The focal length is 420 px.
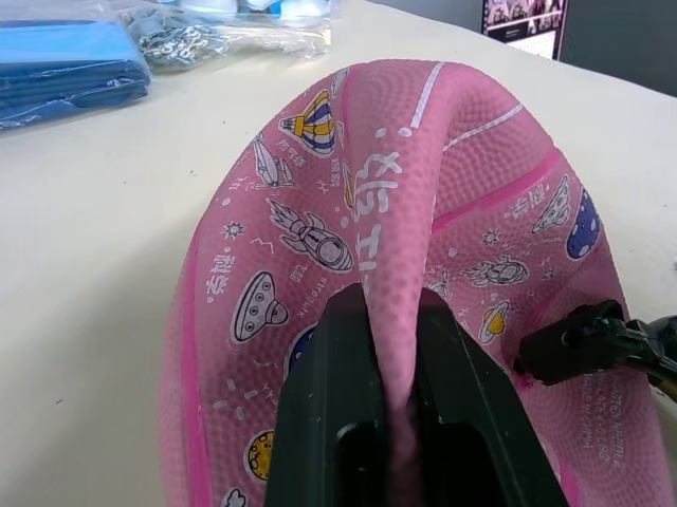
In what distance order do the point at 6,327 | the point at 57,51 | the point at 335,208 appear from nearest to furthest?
the point at 335,208, the point at 6,327, the point at 57,51

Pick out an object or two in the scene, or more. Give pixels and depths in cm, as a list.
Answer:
- pink hat (402,265): 6.5 cm

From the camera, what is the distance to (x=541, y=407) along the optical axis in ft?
0.49

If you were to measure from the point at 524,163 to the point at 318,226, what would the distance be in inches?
2.25

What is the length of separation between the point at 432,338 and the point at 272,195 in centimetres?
6.9

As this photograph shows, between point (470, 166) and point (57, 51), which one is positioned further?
point (57, 51)

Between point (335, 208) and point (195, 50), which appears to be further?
point (195, 50)

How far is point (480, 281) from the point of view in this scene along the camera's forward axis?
0.13 meters

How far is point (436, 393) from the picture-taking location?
0.191 ft

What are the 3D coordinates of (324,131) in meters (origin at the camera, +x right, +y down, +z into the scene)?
(-0.005, -0.035, 0.116)

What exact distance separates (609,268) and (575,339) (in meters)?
0.03

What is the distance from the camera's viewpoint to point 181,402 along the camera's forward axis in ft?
0.29

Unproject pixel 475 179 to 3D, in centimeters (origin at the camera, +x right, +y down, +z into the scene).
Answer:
(3.5, -2.0, 10.7)

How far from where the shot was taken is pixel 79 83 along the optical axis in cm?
36.1

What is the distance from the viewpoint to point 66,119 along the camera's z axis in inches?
13.99

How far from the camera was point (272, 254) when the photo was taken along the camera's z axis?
110 millimetres

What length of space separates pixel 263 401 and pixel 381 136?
6.1 centimetres

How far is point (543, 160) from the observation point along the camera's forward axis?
0.11 metres
